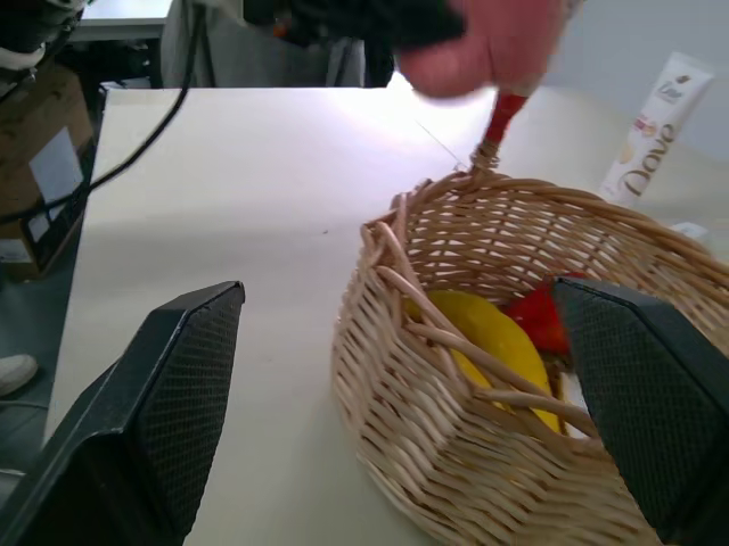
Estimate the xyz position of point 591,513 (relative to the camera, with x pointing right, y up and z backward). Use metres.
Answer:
(0.078, -0.082, -0.151)

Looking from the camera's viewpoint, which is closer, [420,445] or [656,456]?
[656,456]

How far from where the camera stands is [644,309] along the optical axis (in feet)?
0.240

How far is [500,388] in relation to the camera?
0.469ft

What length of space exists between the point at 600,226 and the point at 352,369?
183mm

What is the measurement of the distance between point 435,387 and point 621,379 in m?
0.088

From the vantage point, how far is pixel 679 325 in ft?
0.229

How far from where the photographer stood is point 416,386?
0.549 feet

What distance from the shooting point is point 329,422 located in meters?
0.237

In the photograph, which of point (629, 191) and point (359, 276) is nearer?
point (359, 276)

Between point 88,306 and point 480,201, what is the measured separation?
0.841ft

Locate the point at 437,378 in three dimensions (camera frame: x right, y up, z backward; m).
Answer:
(0.027, -0.037, -0.158)

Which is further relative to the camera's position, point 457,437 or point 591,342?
point 457,437

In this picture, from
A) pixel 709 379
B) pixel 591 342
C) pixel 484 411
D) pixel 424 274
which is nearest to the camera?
pixel 709 379

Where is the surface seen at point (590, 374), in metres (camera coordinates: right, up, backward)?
(0.044, -0.020, -0.086)

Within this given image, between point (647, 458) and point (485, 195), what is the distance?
0.219 metres

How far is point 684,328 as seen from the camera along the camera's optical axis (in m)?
0.069

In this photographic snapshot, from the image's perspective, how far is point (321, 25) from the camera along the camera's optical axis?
0.656 ft

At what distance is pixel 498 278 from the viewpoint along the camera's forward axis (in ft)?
1.012

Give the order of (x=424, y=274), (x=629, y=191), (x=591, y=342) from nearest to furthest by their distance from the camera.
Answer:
(x=591, y=342), (x=424, y=274), (x=629, y=191)

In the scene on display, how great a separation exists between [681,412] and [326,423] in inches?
7.64

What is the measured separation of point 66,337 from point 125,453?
259 millimetres

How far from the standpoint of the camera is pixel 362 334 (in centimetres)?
19.5
